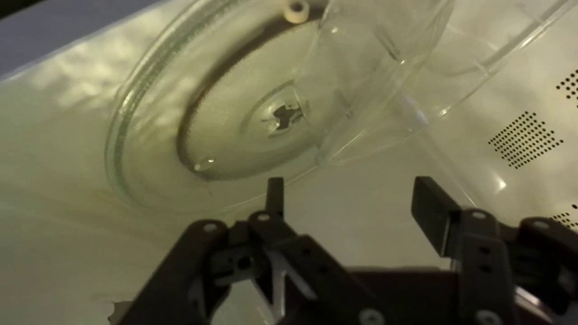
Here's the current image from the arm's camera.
Compute the depth of the point at 453,140 in camera coordinates. In cm, please.
37.3
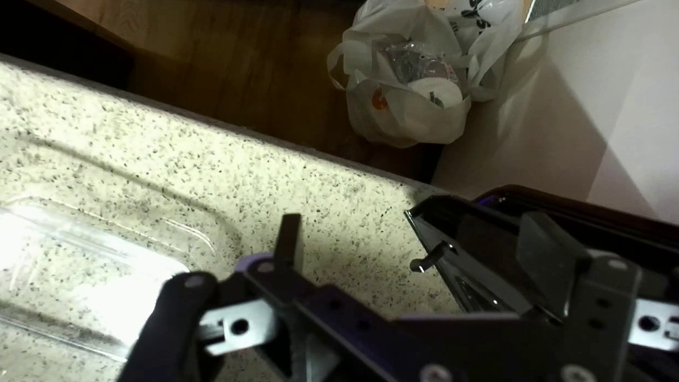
Compute the depth of the point at 625,132 in camera coordinates. In cm, please.
57.5
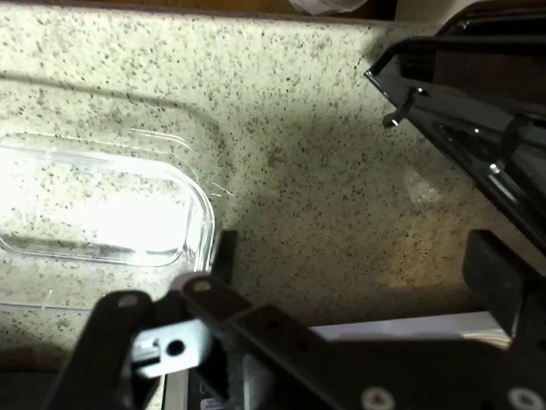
Compute the depth of the worktop at 309,143 in camera coordinates. In cm, please.
37.3
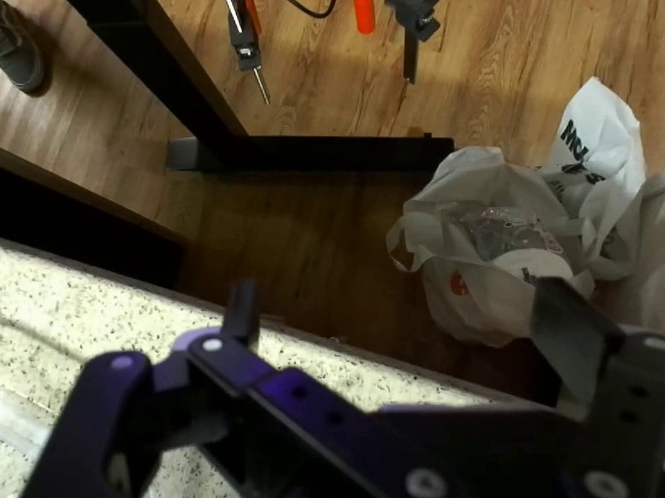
Compute the depth of the point at 649,378 in camera coordinates. In cm, please.
10.0
